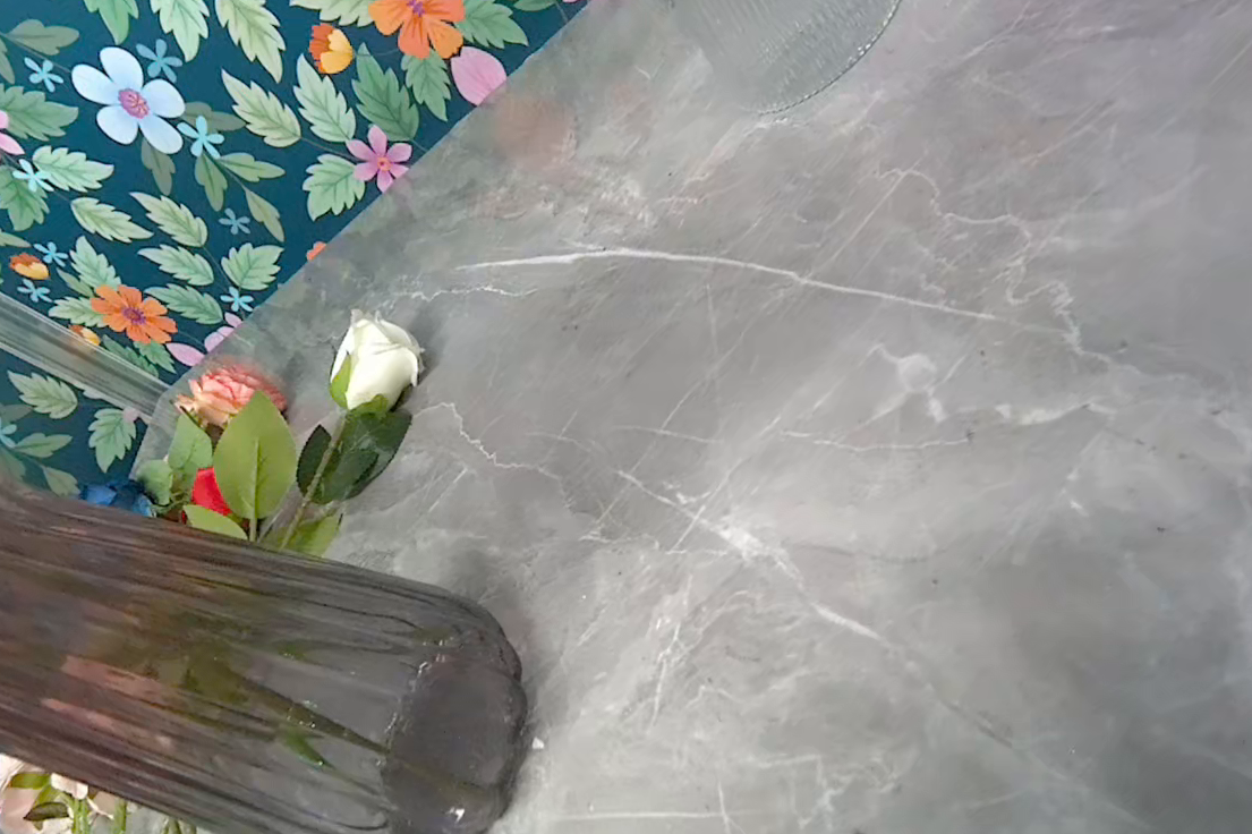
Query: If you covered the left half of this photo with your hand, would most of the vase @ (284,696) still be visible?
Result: No
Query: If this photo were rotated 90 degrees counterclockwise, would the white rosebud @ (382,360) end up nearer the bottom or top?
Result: Bottom
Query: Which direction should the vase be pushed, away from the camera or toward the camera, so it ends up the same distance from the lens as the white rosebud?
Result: Away from the camera
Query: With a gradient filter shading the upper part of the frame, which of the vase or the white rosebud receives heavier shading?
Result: The white rosebud
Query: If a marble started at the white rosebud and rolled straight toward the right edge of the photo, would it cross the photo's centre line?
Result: Yes
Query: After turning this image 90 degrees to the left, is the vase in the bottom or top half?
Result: Bottom
